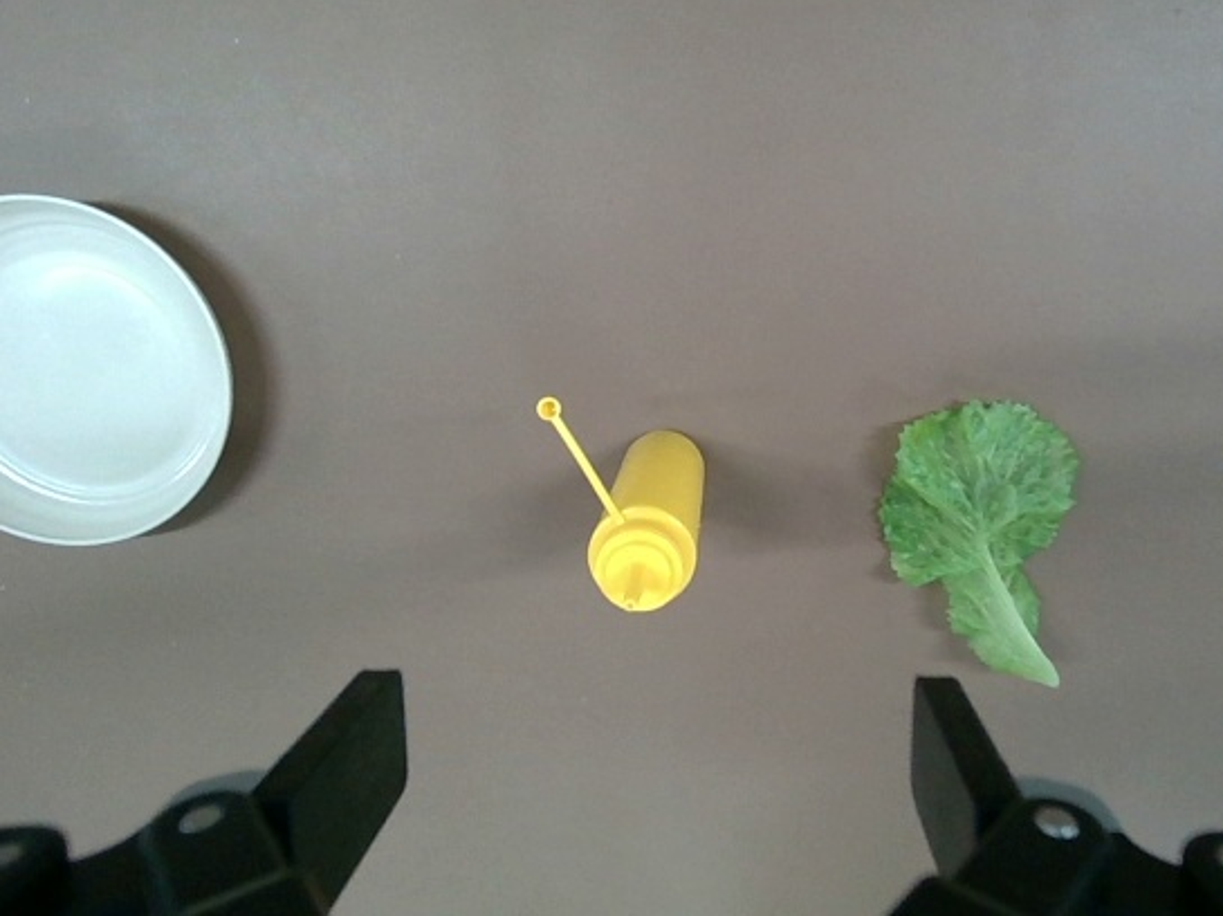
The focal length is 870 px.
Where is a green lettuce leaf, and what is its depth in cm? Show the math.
Pixel: (981, 504)
Edge pixels: (964, 637), (986, 403)
Span in the image = sqrt((986 - 964)^2 + (637 - 403)^2) = 235 px
Physical span: about 13.9 cm
Distance from the camera = focal length * physical span / span in the image = 870 * 13.9 / 235 = 51.5 cm
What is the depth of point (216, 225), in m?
0.491
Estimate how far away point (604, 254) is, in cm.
49.2
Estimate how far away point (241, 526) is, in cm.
52.3
